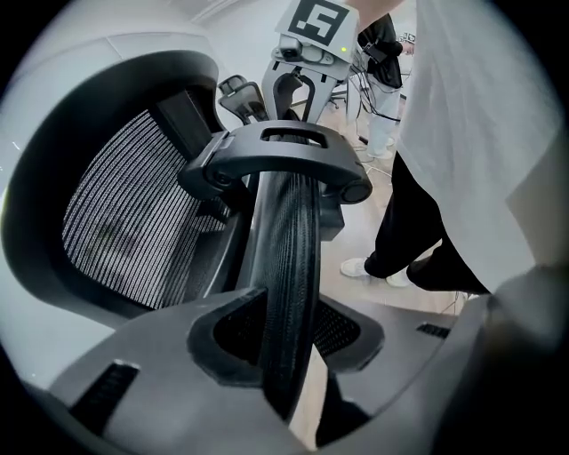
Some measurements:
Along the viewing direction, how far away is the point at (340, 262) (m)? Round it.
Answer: 0.85m from the camera.
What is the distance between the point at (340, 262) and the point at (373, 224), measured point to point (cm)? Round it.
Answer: Roughly 37cm in a straight line.
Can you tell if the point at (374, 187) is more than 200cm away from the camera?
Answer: No.
